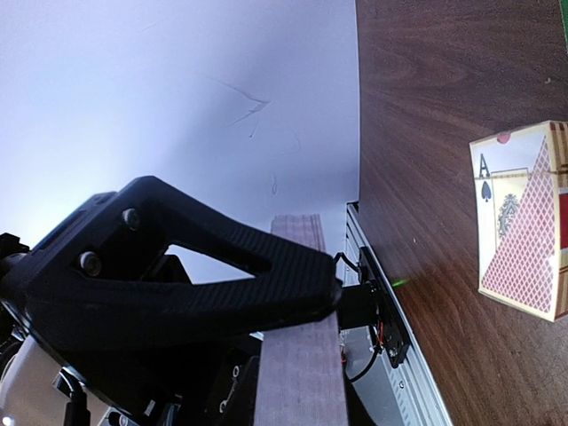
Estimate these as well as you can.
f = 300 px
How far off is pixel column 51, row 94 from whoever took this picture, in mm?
Around 417 mm

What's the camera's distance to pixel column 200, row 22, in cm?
Around 39.1 cm

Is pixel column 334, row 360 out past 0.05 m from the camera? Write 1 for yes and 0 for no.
1

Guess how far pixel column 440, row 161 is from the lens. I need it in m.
Around 0.226 m

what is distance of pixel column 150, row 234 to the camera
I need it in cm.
Around 9.2 cm

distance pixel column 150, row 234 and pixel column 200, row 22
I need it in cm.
Around 43.3 cm

